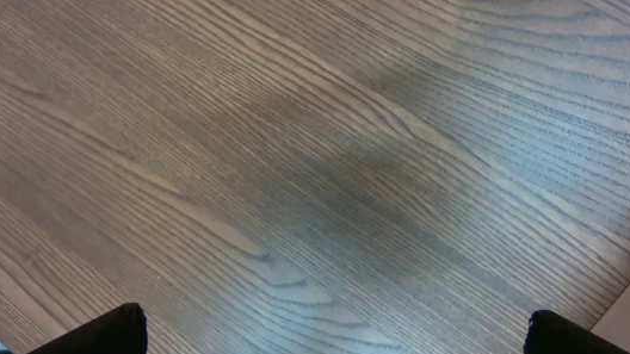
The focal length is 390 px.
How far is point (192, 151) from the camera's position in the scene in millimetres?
350

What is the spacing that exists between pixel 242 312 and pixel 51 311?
21.6cm

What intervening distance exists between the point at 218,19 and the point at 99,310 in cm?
30.2

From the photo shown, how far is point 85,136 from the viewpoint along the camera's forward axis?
1.251ft

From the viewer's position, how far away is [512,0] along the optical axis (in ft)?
0.883

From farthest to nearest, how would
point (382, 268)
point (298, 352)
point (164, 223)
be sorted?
point (164, 223) → point (298, 352) → point (382, 268)

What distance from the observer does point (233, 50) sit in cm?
33.3

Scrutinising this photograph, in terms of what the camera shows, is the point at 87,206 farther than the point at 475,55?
Yes

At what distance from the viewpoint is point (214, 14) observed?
335 mm

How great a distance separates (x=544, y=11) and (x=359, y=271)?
23.6 cm

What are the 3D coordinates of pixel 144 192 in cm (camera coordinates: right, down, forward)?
(-15.6, 1.5, 36.7)

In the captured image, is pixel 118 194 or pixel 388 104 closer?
pixel 388 104

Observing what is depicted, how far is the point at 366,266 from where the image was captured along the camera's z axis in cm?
31.2

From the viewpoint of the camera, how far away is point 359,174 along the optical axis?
309 millimetres

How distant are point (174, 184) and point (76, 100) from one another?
128 millimetres

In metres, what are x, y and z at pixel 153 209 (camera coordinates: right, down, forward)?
(-0.148, 0.030, 0.365)

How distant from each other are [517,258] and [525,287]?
0.024m

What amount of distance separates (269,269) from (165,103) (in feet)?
0.571

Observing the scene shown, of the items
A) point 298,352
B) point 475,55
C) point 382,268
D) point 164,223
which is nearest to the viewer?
point 475,55

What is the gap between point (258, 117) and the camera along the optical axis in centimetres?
33.0

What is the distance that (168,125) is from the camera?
0.355 m

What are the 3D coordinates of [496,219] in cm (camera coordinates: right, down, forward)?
(13.7, 3.2, 28.1)

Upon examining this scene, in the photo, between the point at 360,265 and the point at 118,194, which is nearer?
the point at 360,265
